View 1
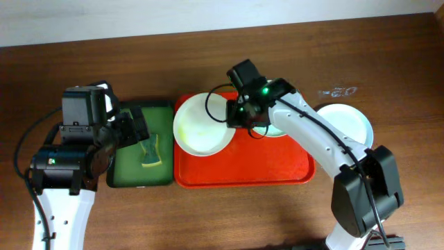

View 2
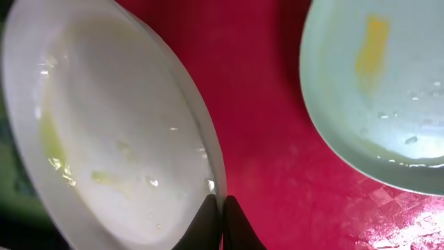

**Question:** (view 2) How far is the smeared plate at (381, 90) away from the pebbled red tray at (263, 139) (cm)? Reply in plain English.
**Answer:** The distance from the smeared plate at (381, 90) to the pebbled red tray at (263, 139) is 9.2 cm.

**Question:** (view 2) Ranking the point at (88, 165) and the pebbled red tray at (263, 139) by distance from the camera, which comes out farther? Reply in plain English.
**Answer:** Given the point at (88, 165) and the pebbled red tray at (263, 139), the farther one from the lens is the pebbled red tray at (263, 139).

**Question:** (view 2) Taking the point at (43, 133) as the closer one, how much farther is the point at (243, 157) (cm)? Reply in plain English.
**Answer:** The range offset of the point at (243, 157) beyond the point at (43, 133) is 5.2 cm.

